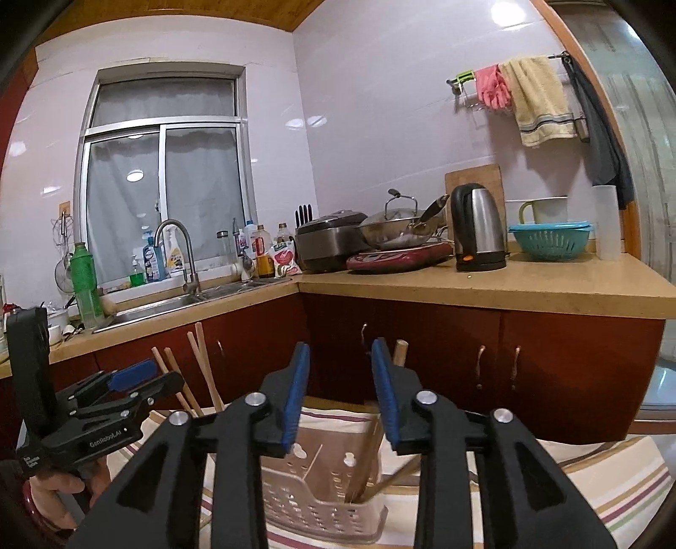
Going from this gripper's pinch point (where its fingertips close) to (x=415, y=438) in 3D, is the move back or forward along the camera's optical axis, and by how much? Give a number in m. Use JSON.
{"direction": "back", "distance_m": 0.066}

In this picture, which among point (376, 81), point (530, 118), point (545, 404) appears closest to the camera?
point (545, 404)

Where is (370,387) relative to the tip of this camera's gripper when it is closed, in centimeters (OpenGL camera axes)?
(9.7, -29.4, -65.3)

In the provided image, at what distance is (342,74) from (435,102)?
2.413 feet

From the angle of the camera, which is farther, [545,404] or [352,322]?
[352,322]

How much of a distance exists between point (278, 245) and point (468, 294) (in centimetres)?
99.5

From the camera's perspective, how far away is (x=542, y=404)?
1.215 feet

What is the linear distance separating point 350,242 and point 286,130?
1098 mm

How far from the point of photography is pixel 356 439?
0.683ft

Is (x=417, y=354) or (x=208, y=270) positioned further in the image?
(x=208, y=270)

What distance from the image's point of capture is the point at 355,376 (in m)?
0.835

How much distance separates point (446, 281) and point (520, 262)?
0.299 metres

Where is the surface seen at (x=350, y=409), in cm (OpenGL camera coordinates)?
(2.1, -25.4, -48.8)

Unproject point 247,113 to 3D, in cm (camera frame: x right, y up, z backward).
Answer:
(-60.4, 111.9, -134.2)

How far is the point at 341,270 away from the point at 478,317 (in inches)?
25.84

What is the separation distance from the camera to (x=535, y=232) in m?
0.550

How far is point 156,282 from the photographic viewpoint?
1076 millimetres

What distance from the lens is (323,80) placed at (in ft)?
4.500

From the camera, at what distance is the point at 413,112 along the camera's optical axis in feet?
3.288

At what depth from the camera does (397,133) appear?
1109mm

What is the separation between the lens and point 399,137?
1.111 m

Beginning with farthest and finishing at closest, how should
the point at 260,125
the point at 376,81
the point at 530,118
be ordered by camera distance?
1. the point at 260,125
2. the point at 376,81
3. the point at 530,118

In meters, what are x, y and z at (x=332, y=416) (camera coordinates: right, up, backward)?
(-0.014, -0.258, -0.462)

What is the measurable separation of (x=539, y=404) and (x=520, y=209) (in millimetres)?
552

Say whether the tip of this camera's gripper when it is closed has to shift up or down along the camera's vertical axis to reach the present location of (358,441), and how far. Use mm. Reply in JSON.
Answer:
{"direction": "down", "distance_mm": 108}

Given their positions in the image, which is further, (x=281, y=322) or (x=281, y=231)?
(x=281, y=231)

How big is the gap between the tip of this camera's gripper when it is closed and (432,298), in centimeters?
45.6
